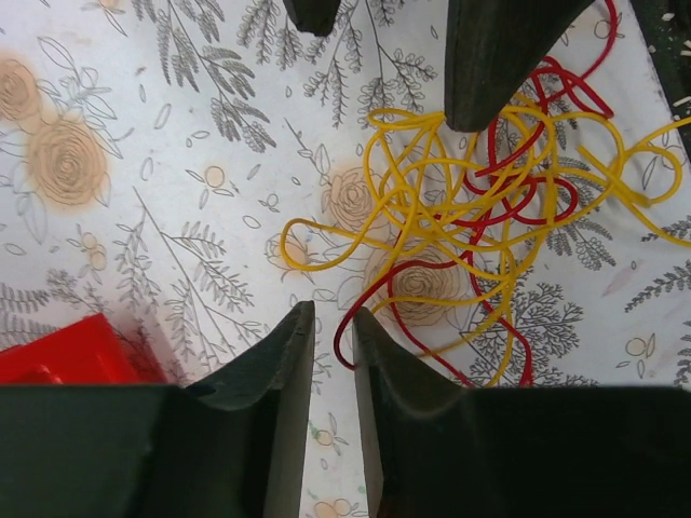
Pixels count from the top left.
What's the camera depth reading for pixel column 432, row 338? Tell me briefly.
=> It's roughly 18.2 cm from the lens.
What's the camera depth reading for pixel column 606, row 43? Tell me briefly.
=> It's roughly 14.7 cm from the lens.
What's the camera depth reading for pixel column 207, row 310? Tell me briefly.
=> It's roughly 20.1 cm from the lens.
What's the camera depth reading for pixel column 44, row 200? Tell me briefly.
=> It's roughly 20.6 cm from the lens.
What's the camera depth reading for pixel column 579, row 93? Tell me briefly.
=> It's roughly 15.0 cm from the lens.
What's the camera depth reading for pixel column 476, row 35? Tell me briefly.
=> It's roughly 7.1 cm from the lens.
Could you estimate how far pixel column 546, row 257 is from the camera? Tell me briefly.
=> 16.5 cm from the camera.
How far is pixel column 44, row 200 located from pixel column 476, row 35? Tell me briefly.
=> I get 21.5 cm.
